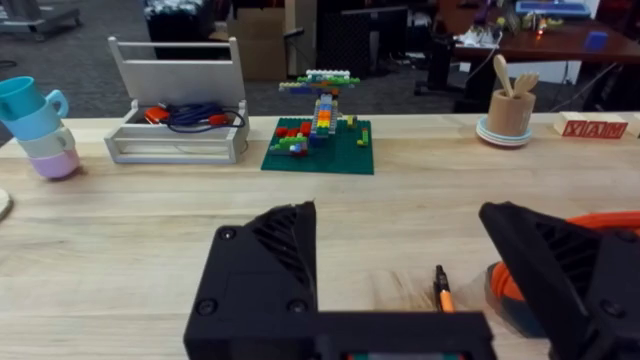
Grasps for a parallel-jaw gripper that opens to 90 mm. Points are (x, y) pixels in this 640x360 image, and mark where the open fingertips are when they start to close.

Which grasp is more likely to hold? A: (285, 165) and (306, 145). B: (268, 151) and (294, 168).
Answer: A

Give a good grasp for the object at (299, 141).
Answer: [[264, 149], [315, 157]]

